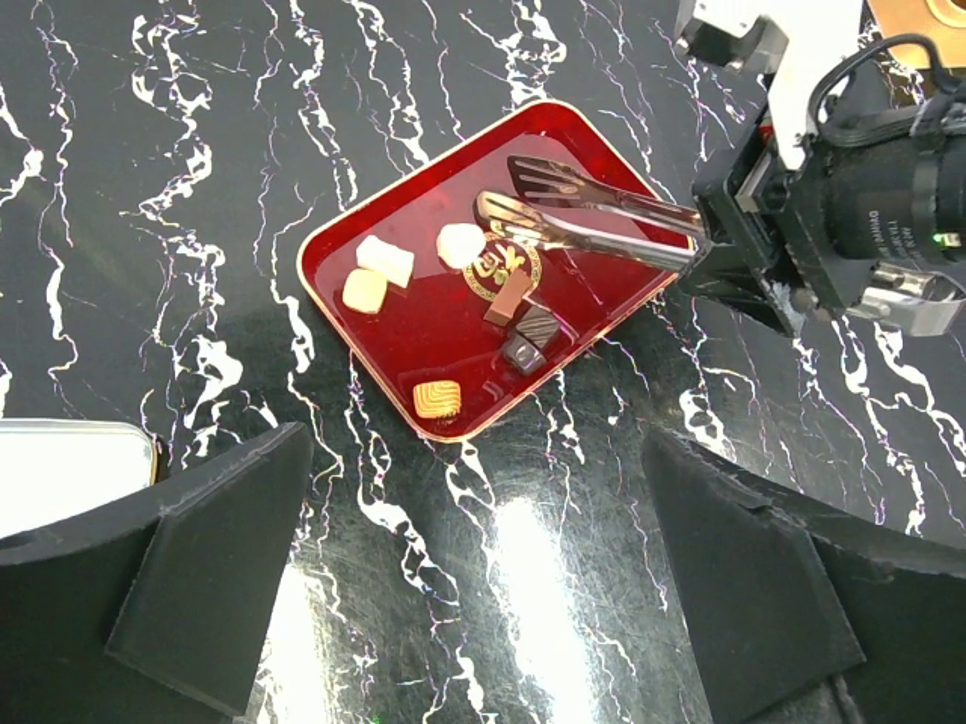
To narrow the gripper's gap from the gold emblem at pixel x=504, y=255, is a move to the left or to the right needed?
Right.
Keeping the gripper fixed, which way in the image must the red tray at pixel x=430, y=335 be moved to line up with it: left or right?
Right.
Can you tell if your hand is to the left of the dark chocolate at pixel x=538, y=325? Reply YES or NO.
YES.
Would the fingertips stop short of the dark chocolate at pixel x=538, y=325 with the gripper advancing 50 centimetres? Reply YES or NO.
NO.
